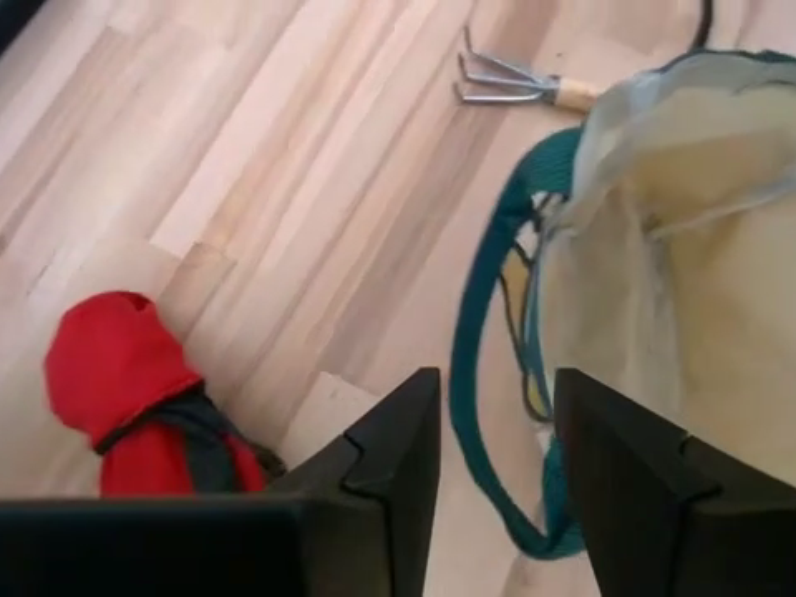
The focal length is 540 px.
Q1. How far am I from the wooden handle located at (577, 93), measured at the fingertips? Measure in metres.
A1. ~0.272 m.

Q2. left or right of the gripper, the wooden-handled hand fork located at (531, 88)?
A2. Right.

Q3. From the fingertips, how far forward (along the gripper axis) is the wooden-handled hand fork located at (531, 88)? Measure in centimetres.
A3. ~26.0 cm.

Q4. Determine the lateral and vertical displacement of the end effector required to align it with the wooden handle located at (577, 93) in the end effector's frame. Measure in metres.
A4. Right: 0.066 m, then up: 0.064 m.

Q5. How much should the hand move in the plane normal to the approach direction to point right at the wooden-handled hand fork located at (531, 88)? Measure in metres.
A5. Right: 0.038 m, then up: 0.067 m.

